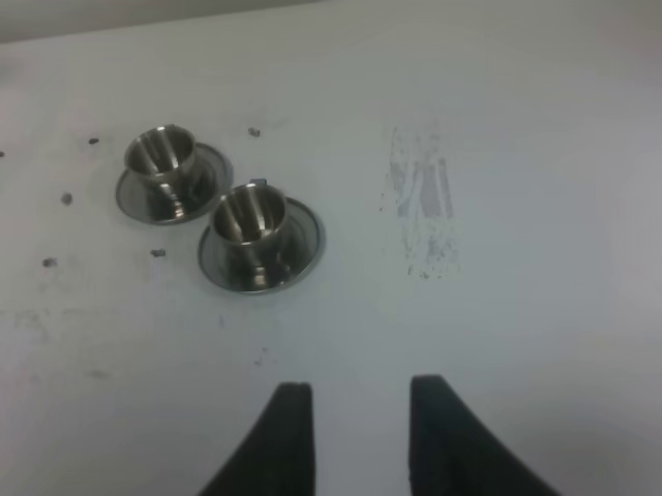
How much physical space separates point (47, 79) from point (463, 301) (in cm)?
51.1

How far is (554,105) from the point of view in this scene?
546mm

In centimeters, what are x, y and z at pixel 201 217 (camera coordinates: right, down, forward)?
(-10.5, -2.8, 51.3)

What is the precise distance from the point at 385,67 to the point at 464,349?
1.051 feet

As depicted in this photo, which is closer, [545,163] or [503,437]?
[503,437]

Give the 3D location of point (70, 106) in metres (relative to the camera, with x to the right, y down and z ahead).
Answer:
(-0.260, -0.147, 0.635)

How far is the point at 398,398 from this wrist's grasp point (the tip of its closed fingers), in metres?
0.282

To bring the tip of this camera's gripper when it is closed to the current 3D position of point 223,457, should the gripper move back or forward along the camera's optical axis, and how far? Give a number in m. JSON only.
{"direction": "forward", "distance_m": 0.262}

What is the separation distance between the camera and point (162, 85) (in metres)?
0.640

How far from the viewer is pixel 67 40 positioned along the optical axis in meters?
0.717

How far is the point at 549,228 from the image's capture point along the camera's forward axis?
0.462 metres

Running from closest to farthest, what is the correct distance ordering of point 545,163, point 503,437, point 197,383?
point 503,437
point 197,383
point 545,163

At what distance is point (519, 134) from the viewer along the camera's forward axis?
52.9cm

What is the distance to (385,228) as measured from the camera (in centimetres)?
48.1

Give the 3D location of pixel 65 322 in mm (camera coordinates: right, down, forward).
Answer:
(-193, 52, 462)

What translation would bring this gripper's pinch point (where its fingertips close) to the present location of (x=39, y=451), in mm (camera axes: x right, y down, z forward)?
(-47, -2, -28)

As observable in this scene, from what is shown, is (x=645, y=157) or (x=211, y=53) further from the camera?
(x=211, y=53)

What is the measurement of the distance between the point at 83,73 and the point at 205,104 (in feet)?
0.527

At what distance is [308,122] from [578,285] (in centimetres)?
27.8

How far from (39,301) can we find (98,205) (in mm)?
101

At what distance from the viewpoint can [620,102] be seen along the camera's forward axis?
53.7 cm

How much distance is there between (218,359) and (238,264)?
70 mm

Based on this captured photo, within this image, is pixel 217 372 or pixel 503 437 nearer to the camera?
pixel 503 437

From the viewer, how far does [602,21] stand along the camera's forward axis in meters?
0.613

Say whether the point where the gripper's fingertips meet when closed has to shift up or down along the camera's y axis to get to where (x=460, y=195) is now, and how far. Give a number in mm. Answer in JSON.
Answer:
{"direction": "up", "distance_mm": 75}

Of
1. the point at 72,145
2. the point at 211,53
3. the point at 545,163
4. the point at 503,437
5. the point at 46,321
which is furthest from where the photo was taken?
the point at 211,53

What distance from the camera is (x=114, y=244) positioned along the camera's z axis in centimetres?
50.6
